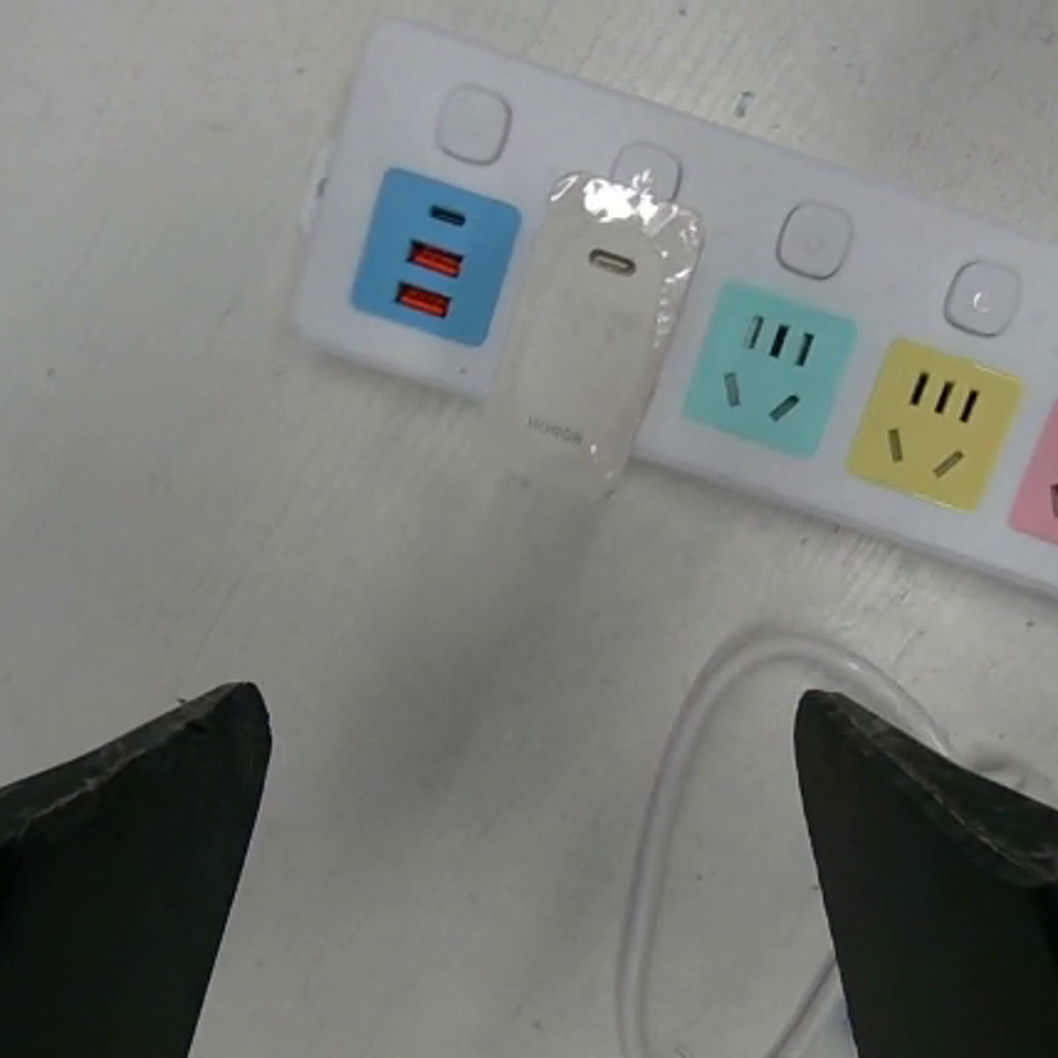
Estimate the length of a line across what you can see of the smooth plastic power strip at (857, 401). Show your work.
True span ≈ 7.5 cm
Opposite edges: (820, 512), (925, 200)
Span in pixels = √((925 − 820)² + (512 − 200)²) = 329 px
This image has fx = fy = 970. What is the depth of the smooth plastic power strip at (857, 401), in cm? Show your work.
Depth = focal length × true span ÷ span in pixels = 970 × 7.5 ÷ 329 = 22.1 cm
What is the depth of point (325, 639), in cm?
27.8
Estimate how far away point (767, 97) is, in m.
0.248
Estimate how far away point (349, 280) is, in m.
0.232
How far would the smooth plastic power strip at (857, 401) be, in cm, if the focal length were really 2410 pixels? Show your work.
Depth = focal length × true span ÷ span in pixels = 2410 × 7.5 ÷ 329 = 54.9 cm
